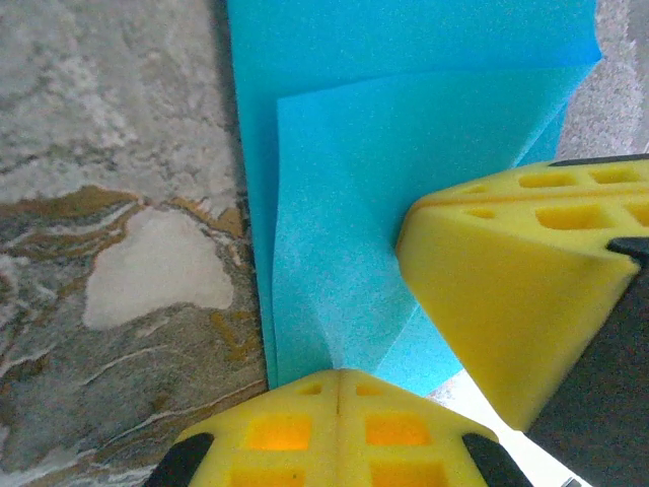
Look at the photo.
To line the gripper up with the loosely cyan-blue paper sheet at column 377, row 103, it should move 7 millimetres to the right and 64 millimetres up.
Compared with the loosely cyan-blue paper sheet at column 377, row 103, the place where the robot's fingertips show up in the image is lower.
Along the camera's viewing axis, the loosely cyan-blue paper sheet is 68 millimetres out.
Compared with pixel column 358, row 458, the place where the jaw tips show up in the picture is higher.
